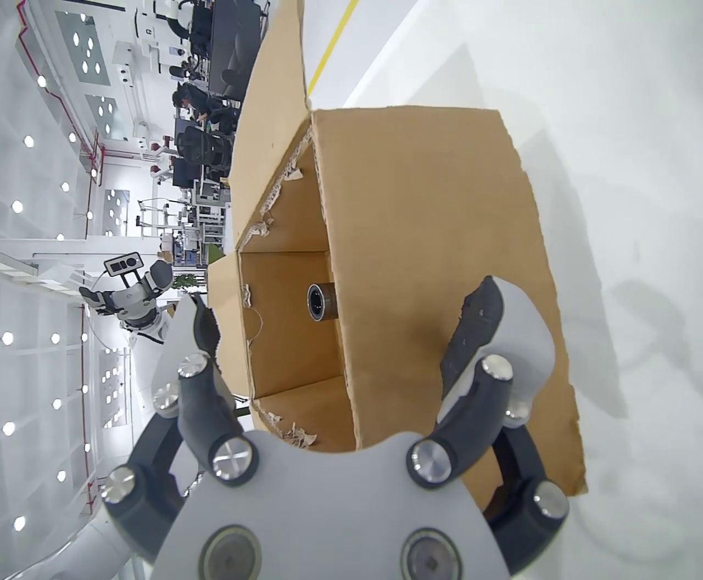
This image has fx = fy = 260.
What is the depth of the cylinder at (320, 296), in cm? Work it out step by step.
Actual size ≈ 4.8 cm
Endpoints: (319, 283), (323, 320)
Size in the image = √((323 - 319)² + (320 - 283)²) = 37 px
Depth = focal length · actual size / size in the image = 260 · 4.8 / 37 = 33.7 cm
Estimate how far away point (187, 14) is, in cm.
264.8
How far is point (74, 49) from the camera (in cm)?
401.6
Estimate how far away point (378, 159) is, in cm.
13.7
